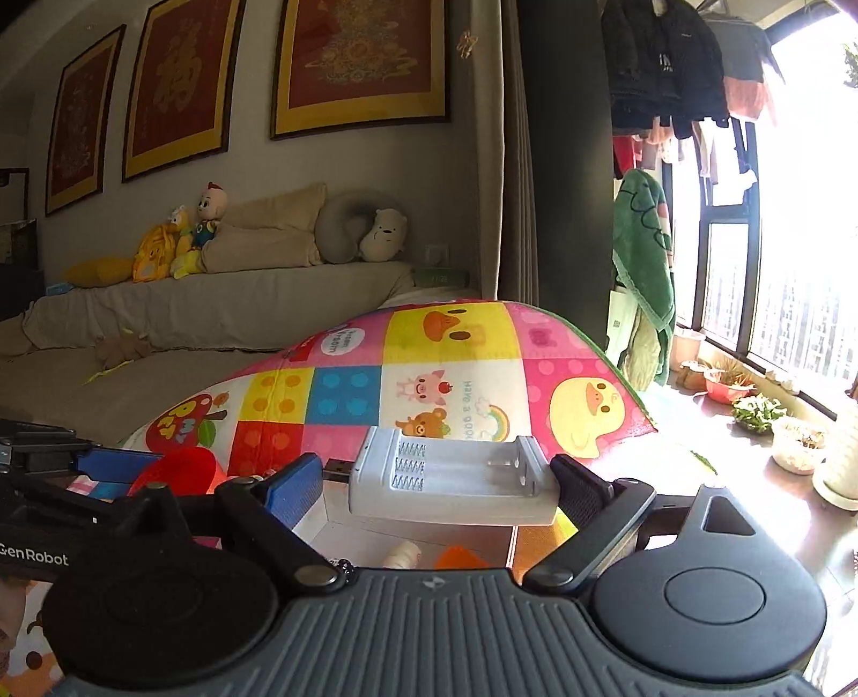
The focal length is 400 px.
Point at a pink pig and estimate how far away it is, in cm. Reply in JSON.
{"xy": [427, 388], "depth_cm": 54.6}
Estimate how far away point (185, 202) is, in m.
1.401
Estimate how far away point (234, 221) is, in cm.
131.4
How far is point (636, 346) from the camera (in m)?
1.437
